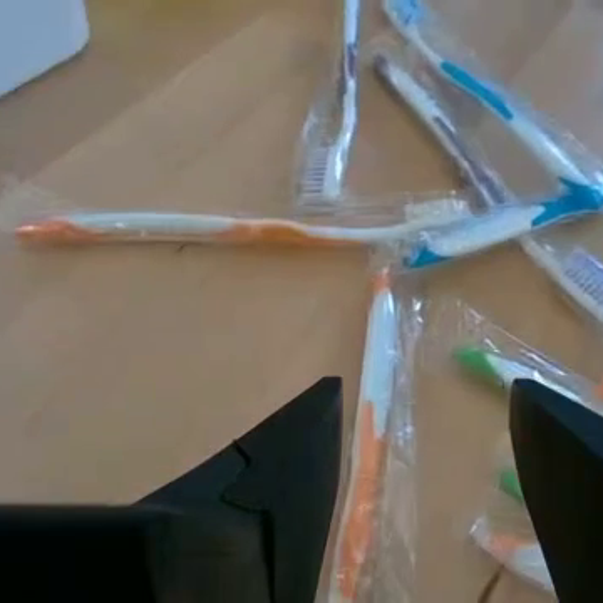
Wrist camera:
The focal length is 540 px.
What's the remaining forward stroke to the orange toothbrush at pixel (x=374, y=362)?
That'd be 8.2 centimeters.

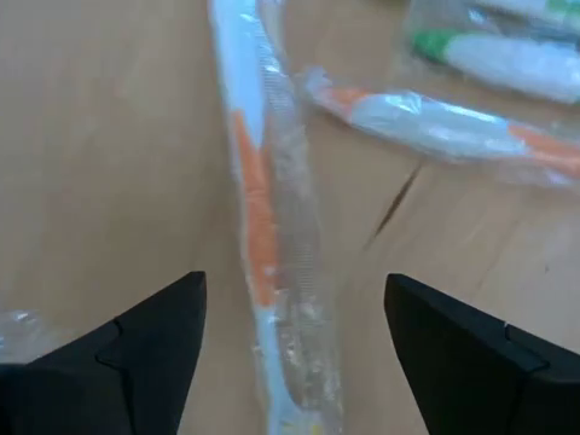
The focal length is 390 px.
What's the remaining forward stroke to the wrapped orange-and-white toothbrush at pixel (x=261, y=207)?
That'd be 2.3 centimeters.

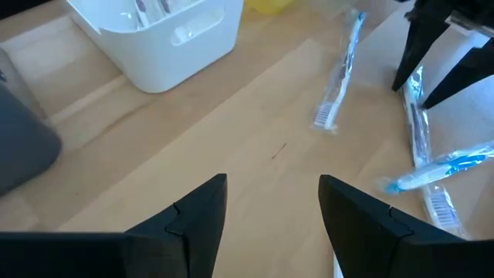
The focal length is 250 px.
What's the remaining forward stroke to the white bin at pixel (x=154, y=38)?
That'd be 10.5 centimeters.

